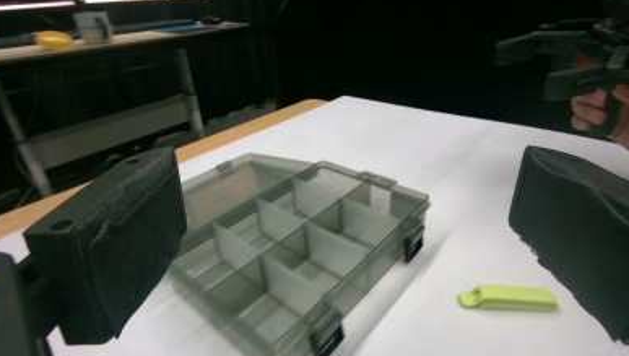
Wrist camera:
For this image, determine the depth of point (69, 306). No need to be exact. Reply in plain English. It's roughly 6 centimetres from the lens.
Is point (202, 353) further away from the camera than point (303, 43)? No
What's the camera's distance to point (425, 286)? No need to be exact. Reply in plain English. 28 centimetres, roughly.
